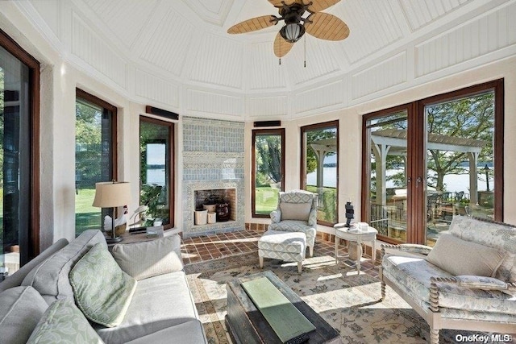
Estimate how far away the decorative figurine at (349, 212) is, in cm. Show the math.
Opposite edges: (349, 201), (349, 227)
Real size ≈ 37.3 cm
Apparent size = 227 − 201 = 26 px
Focal length ≈ 230 px
Distance from the camera = focal length × real size / apparent size = 230 × 37.3 / 26 = 330.0 cm
